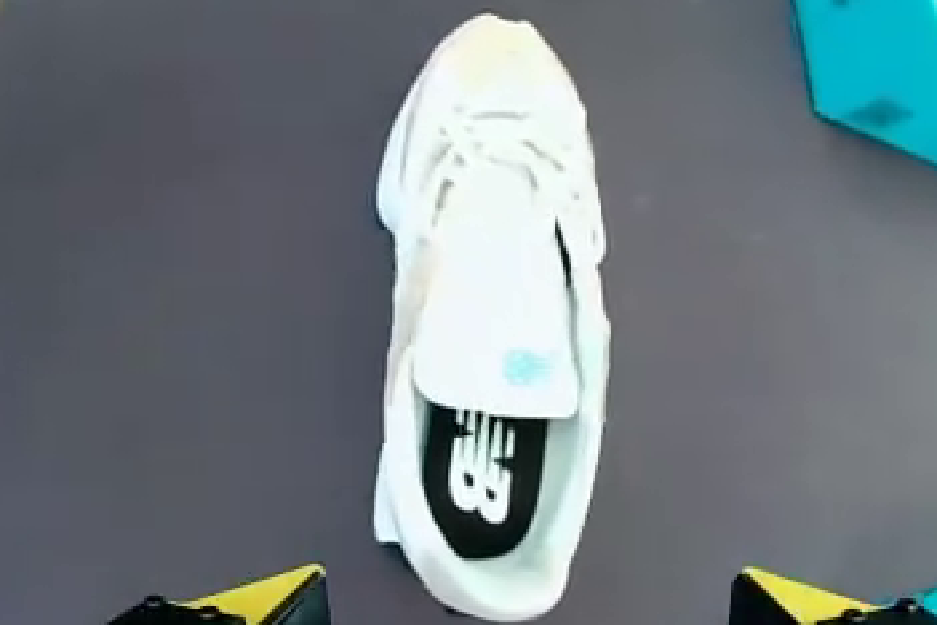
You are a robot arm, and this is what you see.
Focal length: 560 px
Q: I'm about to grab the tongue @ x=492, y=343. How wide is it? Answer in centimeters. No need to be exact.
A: around 5 centimeters
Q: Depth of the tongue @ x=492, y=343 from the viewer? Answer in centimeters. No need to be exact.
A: around 20 centimeters
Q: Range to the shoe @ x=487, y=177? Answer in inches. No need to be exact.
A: around 8 inches
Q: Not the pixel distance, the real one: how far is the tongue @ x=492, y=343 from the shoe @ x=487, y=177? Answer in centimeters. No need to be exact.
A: around 7 centimeters
